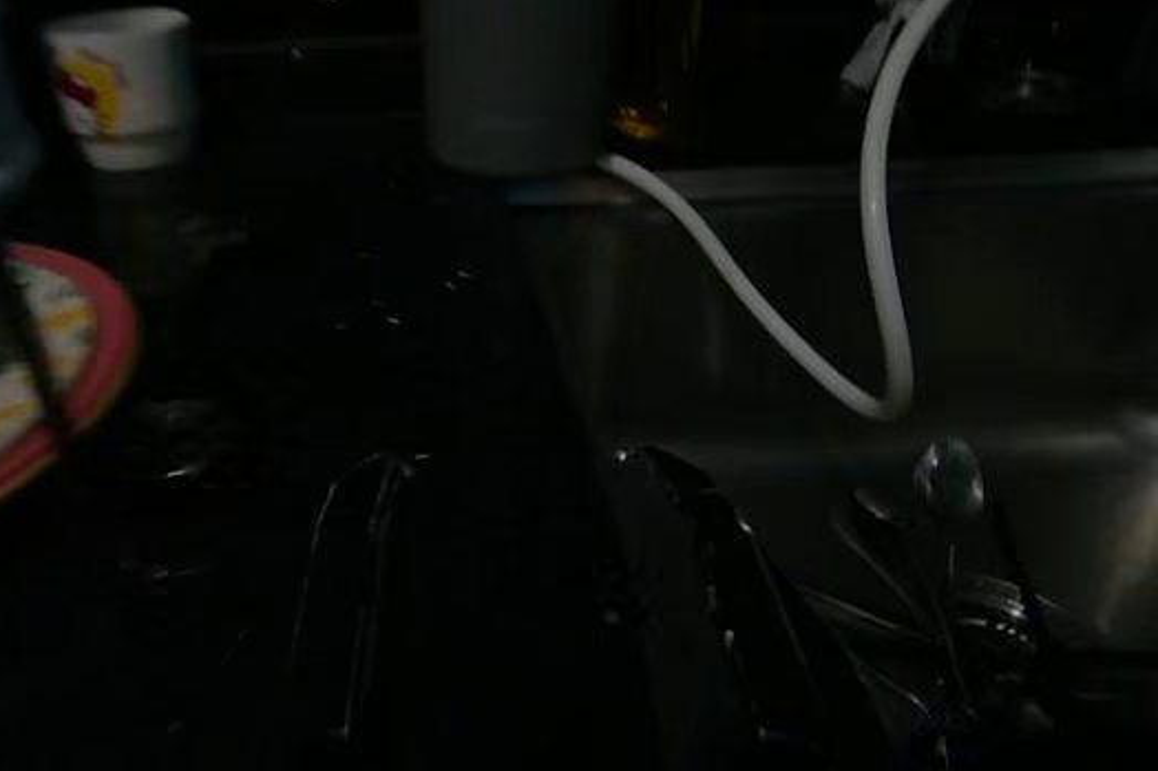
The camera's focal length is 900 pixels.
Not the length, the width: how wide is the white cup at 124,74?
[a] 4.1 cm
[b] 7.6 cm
b
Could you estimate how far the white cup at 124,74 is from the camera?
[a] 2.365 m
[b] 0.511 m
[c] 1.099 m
b
